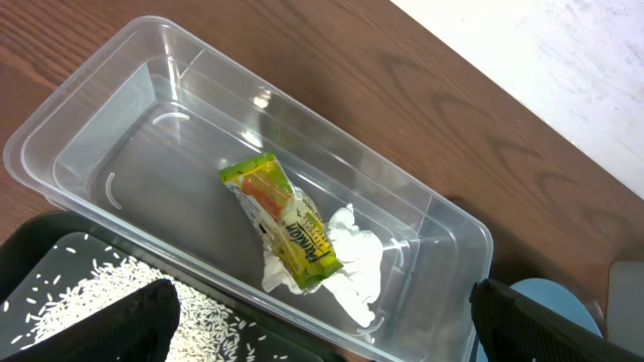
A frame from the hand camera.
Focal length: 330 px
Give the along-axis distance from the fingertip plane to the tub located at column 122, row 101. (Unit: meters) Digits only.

0.174

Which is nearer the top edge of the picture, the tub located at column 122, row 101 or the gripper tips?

the tub located at column 122, row 101

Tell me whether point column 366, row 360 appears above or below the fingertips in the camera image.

below

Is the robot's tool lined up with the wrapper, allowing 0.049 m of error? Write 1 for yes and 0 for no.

0

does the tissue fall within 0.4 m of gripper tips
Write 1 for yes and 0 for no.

1

